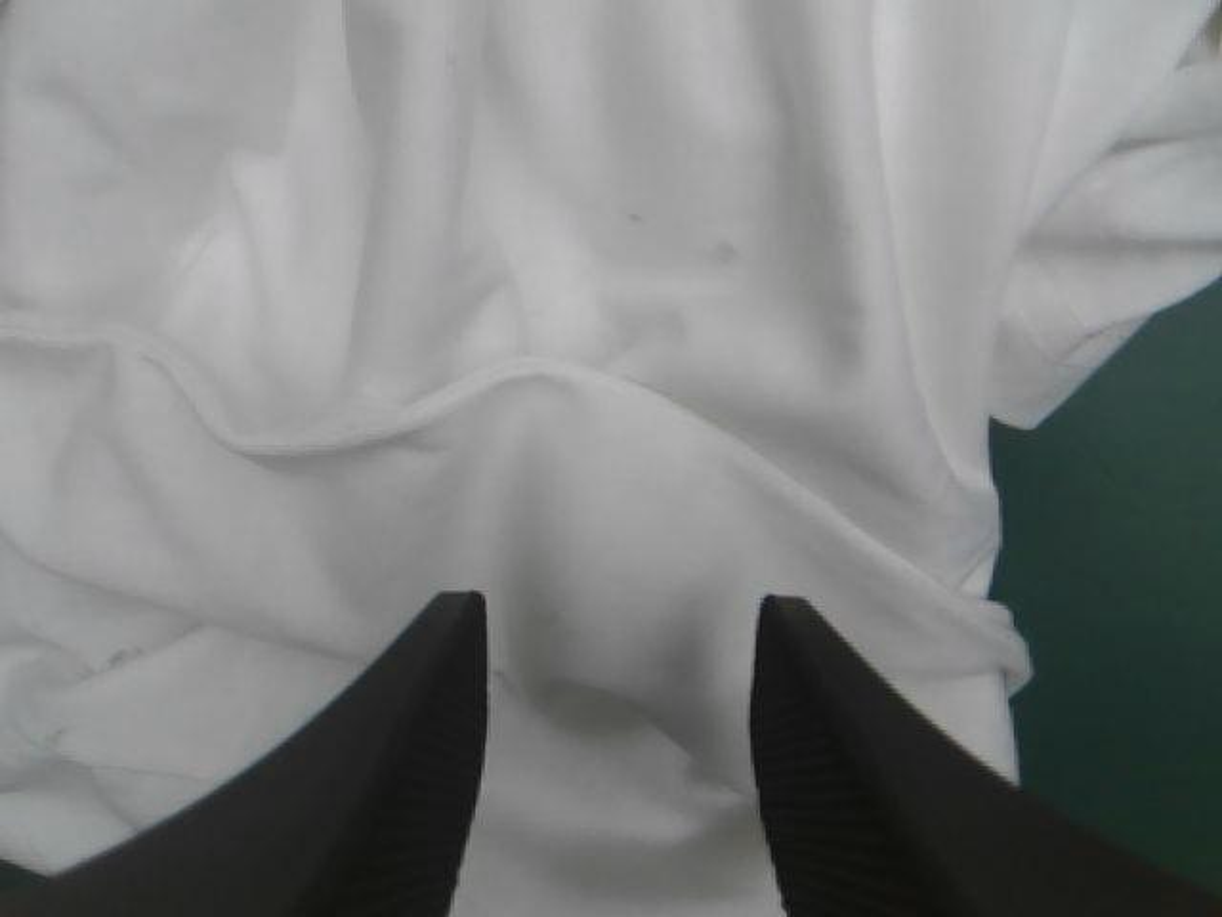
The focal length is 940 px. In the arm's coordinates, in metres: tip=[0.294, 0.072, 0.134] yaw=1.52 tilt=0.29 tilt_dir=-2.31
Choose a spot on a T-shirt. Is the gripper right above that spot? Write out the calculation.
T-shirt: at (617, 316)
Where the gripper would land: (675, 547)
Gap right in the image: about -0.012 m
Gap up in the image: about 0.040 m
Image right, in the arm's axes = (cos(yaw), sin(yaw)) = (cos(1.52), sin(1.52)) = (0.051, 0.999)
Image up, in the arm's axes = (-sin(yaw), cos(yaw)) = (-0.999, 0.051)
Move = gap right * image right + gap up * image up = -0.012 * (0.051, 0.999) + 0.040 * (-0.999, 0.051) = (-0.041, -0.010) m
Target = tip + move = (0.294, 0.072) + (-0.041, -0.010) = (0.253, 0.062) m
Length of the move = sqrt((-0.041)^2 + (-0.010)^2) = 0.042 m
Lined up (within 0.02 m)? 0.042 >= 0.02, so no
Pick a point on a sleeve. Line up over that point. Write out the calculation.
Sleeve: at (1127, 239)
Where the gripper would land: (675, 547)
Gap right in the image: about 0.069 m
Gap up in the image: about 0.056 m
Image right, in the arm's axes = (cos(yaw), sin(yaw)) = (cos(1.52), sin(1.52)) = (0.051, 0.999)
Image up, in the arm's axes = (-sin(yaw), cos(yaw)) = (-0.999, 0.051)
Move = gap right * image right + gap up * image up = 0.069 * (0.051, 0.999) + 0.056 * (-0.999, 0.051) = (-0.052, 0.072) m
Target = tip + move = (0.294, 0.072) + (-0.052, 0.072) = (0.242, 0.144) m
Length of the move = sqrt((-0.052)^2 + 0.072^2) = 0.089 m
Already lined up (within 0.02 m)? 0.089 >= 0.02, so no
